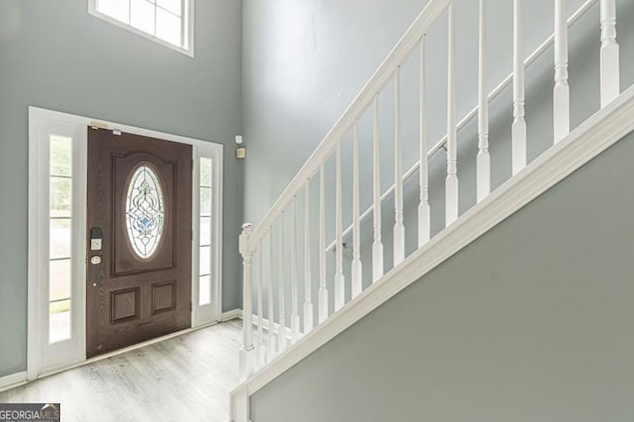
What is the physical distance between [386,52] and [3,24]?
9.55ft

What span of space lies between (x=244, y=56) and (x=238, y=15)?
0.51m

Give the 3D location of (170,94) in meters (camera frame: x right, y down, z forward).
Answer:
(-1.54, -1.22, 3.25)

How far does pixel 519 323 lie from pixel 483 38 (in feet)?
3.22

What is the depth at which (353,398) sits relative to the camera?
142 centimetres

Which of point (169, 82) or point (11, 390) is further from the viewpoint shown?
point (169, 82)

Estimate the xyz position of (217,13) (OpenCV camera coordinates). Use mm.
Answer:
(-1174, -2317, 3650)

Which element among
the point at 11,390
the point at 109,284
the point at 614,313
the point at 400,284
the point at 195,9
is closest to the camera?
the point at 614,313

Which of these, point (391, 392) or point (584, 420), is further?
point (391, 392)

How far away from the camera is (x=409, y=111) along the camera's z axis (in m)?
2.39

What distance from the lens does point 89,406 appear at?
6.99ft

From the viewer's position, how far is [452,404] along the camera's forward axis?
1.17 meters

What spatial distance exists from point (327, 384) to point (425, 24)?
1638mm

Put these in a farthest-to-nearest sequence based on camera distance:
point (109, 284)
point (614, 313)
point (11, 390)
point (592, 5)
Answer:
point (109, 284) → point (11, 390) → point (592, 5) → point (614, 313)

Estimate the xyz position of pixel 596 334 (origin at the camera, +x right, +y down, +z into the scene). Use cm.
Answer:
(84, 37, 93)

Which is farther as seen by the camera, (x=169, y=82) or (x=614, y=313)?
(x=169, y=82)

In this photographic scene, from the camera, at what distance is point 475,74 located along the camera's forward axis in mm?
2077

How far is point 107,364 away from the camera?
2.68 metres

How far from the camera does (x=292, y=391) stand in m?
1.64

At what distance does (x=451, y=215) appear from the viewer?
1.16 meters

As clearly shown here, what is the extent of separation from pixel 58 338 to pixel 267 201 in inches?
86.8

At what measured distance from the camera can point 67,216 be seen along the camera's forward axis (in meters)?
2.64

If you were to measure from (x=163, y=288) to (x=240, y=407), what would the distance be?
184cm
